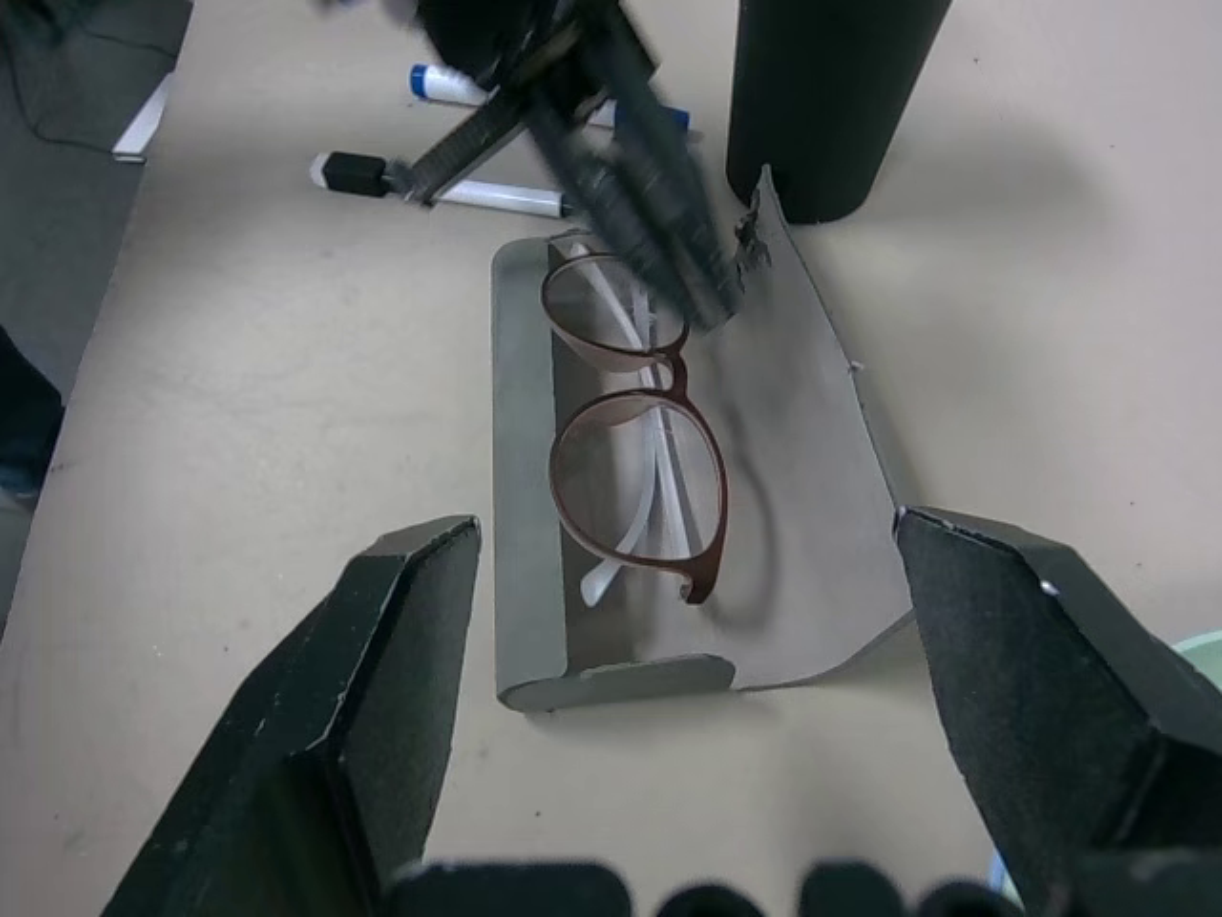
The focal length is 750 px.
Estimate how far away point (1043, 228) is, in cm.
27.6
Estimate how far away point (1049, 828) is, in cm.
7.1
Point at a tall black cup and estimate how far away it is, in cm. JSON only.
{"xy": [829, 96], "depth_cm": 23.6}
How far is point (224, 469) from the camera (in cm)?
22.8
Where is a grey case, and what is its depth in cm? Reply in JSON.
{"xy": [762, 516], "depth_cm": 21.2}
